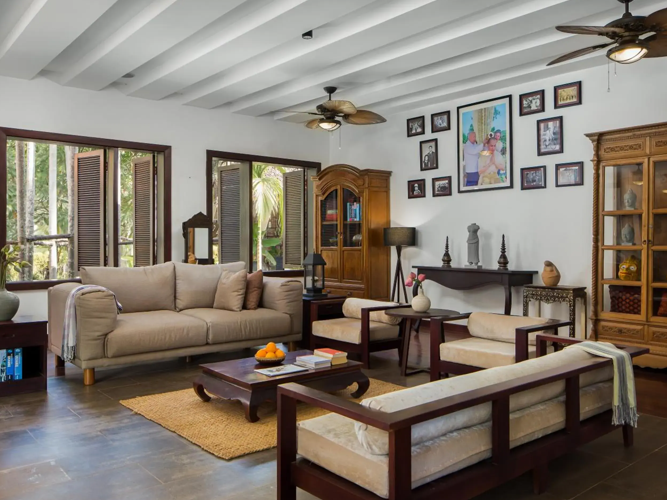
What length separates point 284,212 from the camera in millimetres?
8605

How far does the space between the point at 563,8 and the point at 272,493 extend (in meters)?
3.90

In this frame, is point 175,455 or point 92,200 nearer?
point 175,455

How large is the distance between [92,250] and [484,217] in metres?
4.62

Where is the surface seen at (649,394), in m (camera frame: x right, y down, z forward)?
(2.27, 1.04, 4.12)

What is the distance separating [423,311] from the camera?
15.7 ft

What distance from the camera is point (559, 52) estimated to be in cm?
521

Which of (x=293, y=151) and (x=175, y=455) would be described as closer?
(x=175, y=455)

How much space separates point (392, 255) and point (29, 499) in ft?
19.1

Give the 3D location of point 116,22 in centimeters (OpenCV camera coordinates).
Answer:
(-184, -193, 477)

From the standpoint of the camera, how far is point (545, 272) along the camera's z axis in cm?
563

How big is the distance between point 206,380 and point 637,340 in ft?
11.8

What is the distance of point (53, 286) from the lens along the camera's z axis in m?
5.14

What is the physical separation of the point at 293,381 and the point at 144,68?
163 inches

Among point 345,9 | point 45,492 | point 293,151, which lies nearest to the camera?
point 45,492

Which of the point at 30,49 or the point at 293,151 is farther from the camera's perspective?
the point at 293,151

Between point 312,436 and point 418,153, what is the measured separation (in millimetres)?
5696

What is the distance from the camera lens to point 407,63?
5579 millimetres

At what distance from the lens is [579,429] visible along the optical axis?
2544mm

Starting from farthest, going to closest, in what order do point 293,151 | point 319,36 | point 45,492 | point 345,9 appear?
point 293,151 > point 319,36 > point 345,9 > point 45,492

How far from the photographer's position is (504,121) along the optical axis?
21.0 ft

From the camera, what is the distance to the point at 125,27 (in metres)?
4.76

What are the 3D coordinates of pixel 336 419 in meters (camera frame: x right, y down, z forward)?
(0.01, 0.67, 2.25)
